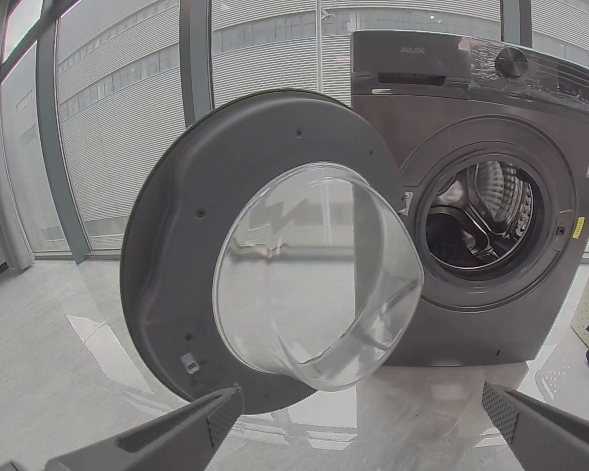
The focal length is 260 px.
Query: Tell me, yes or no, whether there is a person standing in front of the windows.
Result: No, nobody is there.
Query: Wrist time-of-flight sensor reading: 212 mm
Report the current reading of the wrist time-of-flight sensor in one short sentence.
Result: The wrist time-of-flight sensor reads 212 mm.
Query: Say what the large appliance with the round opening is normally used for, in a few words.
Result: Washing clothes.
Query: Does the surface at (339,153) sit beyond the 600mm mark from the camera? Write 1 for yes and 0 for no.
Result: 0
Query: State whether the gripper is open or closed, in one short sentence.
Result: The gripper is open.
